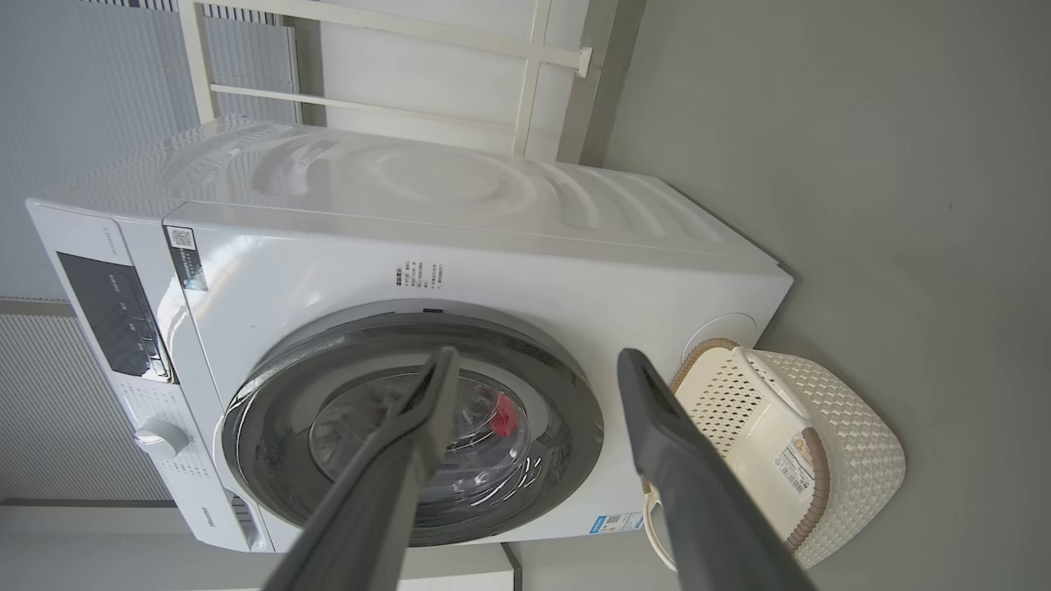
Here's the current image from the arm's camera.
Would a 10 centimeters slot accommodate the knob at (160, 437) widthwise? yes
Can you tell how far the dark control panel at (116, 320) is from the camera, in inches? 15.6 inches
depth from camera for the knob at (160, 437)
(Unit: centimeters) 46.5 centimeters
